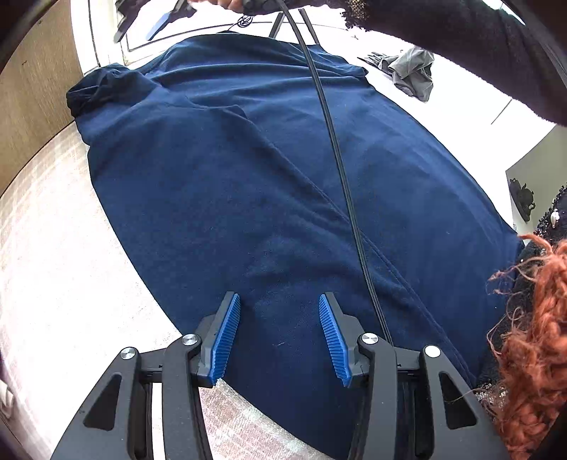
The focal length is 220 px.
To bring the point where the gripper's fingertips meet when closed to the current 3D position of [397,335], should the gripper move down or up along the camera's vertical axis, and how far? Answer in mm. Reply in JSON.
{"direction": "down", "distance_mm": 30}

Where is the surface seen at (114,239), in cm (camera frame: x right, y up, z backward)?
(-11.7, 0.0, -12.2)

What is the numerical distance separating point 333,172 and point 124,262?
0.167m

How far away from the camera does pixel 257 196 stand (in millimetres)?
144

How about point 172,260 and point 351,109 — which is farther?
point 351,109

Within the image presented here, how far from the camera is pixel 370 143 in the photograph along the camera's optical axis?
0.190m

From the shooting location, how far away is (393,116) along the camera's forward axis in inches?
9.03

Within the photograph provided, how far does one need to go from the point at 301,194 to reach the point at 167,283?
4.16 inches

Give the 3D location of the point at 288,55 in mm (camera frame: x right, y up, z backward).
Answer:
(11, 274, -241)

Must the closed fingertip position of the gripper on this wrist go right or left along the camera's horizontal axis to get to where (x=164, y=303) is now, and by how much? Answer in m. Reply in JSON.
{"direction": "left", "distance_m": 0.069}

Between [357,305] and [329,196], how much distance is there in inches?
3.09

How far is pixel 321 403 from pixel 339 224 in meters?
0.116

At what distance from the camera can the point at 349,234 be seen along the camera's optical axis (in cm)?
14.3

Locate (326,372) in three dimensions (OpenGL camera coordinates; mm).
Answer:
(27, -77, -108)

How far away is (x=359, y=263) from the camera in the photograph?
13.5 cm

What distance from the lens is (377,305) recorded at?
0.125 m

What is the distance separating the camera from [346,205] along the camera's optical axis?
0.501 feet

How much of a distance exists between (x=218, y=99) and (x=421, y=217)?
0.219m

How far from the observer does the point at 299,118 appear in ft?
0.607

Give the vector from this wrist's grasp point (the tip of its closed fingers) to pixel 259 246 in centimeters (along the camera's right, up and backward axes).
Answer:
(-1.3, 3.1, -0.3)

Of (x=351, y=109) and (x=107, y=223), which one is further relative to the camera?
(x=351, y=109)

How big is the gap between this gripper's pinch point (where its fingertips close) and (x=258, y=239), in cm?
3.7

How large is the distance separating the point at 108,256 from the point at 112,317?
0.139 ft

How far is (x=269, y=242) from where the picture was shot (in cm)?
13.4
